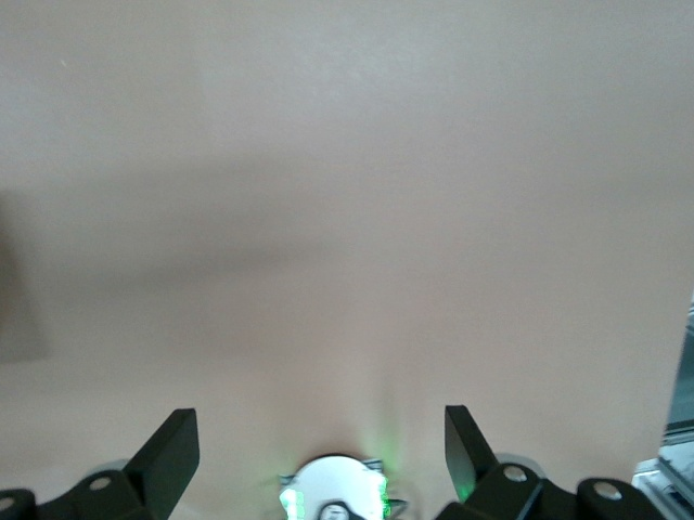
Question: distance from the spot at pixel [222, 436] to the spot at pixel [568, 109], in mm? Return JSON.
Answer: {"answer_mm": 739}

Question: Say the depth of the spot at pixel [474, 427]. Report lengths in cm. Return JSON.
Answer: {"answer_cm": 13.0}

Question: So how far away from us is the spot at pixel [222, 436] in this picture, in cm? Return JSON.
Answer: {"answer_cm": 70.5}

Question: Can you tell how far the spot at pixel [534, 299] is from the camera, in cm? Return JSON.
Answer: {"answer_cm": 68.6}

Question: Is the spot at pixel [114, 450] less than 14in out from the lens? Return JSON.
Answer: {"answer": false}

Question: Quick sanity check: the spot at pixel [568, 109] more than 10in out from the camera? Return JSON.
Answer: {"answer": true}

